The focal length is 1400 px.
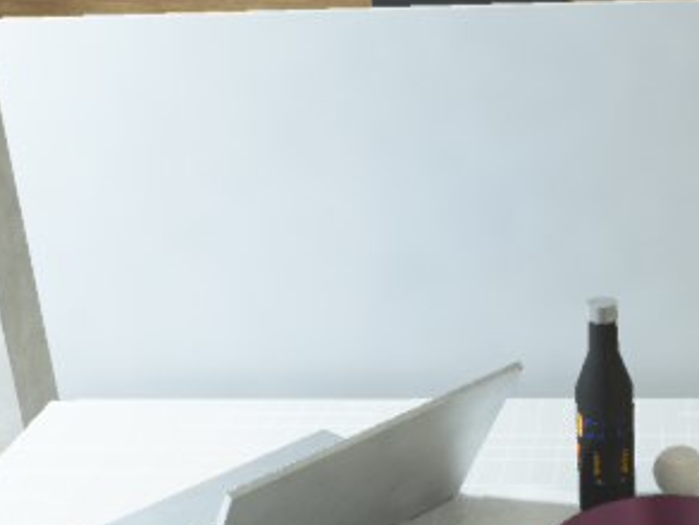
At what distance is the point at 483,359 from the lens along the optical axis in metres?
1.76

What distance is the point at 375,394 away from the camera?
1806 millimetres

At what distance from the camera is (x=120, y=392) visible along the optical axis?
188.1cm

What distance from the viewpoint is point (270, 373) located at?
1826mm

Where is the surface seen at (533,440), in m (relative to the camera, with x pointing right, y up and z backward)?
(0.212, -0.207, -1.608)

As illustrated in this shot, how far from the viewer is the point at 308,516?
1287 millimetres

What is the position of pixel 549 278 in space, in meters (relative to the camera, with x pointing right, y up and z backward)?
(0.244, -0.018, -1.702)

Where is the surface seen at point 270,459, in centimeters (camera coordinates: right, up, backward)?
(-8.9, -22.4, -160.6)

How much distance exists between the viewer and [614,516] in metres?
1.36

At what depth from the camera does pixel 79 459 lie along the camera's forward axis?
66.28 inches

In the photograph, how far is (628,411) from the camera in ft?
4.54

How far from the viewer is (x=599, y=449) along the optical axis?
139.2cm
